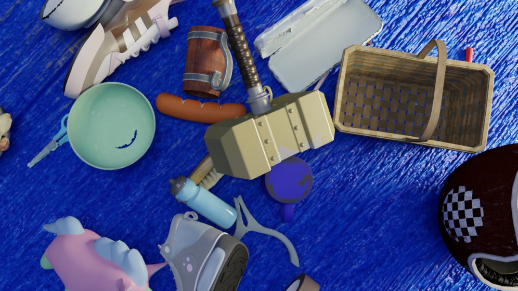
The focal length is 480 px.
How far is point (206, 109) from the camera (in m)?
0.837
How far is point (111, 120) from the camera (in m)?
0.797
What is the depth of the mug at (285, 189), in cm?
81.7
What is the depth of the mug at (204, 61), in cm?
83.0
